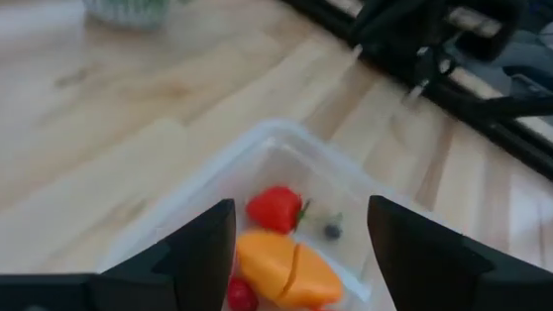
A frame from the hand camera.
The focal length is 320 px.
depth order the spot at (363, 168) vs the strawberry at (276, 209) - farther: the spot at (363, 168)
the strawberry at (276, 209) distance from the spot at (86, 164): 146 millimetres
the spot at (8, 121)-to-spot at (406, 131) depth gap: 187 millimetres
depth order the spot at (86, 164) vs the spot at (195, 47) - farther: the spot at (195, 47)
